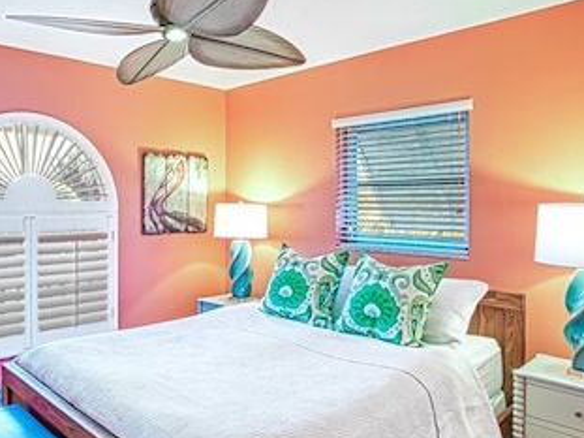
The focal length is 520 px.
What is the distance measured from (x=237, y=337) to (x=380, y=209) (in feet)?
4.98

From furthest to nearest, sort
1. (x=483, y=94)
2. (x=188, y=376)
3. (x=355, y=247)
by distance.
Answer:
(x=355, y=247) → (x=483, y=94) → (x=188, y=376)

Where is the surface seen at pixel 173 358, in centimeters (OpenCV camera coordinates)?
(-56, 64, 236)

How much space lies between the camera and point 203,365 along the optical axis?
228 centimetres

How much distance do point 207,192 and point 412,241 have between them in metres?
1.81

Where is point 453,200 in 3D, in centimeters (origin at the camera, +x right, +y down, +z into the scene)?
(96, -12, 345)

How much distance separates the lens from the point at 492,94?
10.6 feet

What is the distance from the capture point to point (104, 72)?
147 inches

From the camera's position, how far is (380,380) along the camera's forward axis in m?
2.16

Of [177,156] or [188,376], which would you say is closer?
[188,376]

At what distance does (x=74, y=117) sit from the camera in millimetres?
3555

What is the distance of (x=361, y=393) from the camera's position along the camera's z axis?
202cm

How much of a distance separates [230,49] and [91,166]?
1962 mm

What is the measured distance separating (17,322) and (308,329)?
6.39 ft

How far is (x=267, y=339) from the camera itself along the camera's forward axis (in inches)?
107

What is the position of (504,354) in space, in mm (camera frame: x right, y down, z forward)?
(1132, 747, 3144)

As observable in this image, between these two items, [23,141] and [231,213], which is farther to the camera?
[231,213]

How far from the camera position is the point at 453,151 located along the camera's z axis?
135 inches

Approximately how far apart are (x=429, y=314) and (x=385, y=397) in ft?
2.95

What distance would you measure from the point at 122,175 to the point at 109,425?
8.01 feet

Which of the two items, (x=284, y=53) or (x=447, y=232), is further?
(x=447, y=232)

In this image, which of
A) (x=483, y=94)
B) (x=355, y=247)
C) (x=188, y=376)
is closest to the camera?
(x=188, y=376)

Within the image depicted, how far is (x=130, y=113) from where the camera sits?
3.92 m
